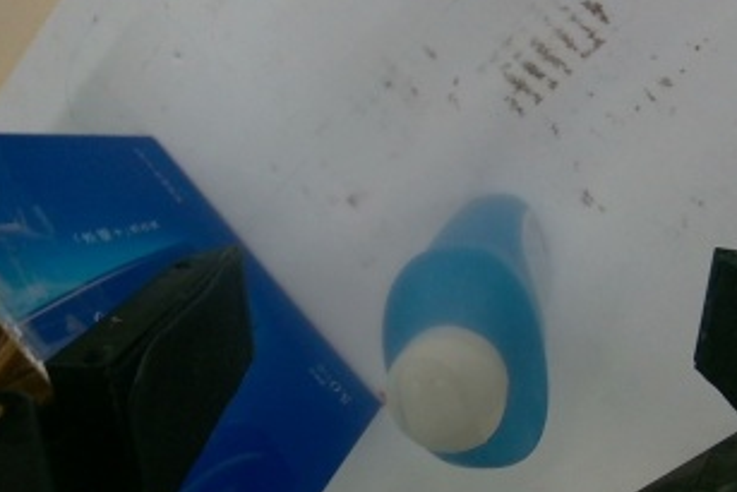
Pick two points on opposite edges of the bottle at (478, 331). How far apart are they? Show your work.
Real size ~ 4.9 cm
Edge pixels: (385, 333), (541, 330)
Apparent size = sqrt((541 - 385)**2 + (333 - 330)**2) = 156 px
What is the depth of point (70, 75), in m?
0.369
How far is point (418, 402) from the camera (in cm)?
13.8
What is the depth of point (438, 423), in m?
0.137
